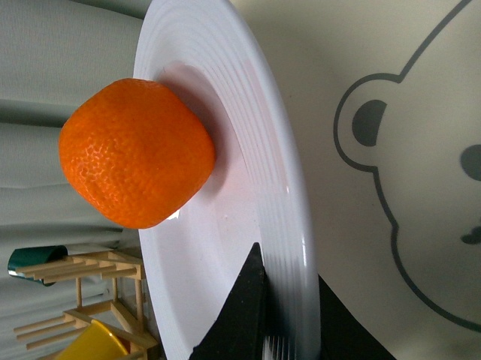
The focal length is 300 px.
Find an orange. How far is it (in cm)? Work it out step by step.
Location: (136, 154)
Opposite edges: (84, 102), (185, 202)
Size in the image = sqrt((185 - 84)**2 + (202 - 102)**2) = 142 px
True size ~ 6.3 cm
Depth = focal length * true size / size in the image = 300 * 6.3 / 142 = 13.3 cm
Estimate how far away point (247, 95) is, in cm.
7.4
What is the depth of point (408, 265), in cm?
9.0
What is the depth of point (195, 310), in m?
0.192
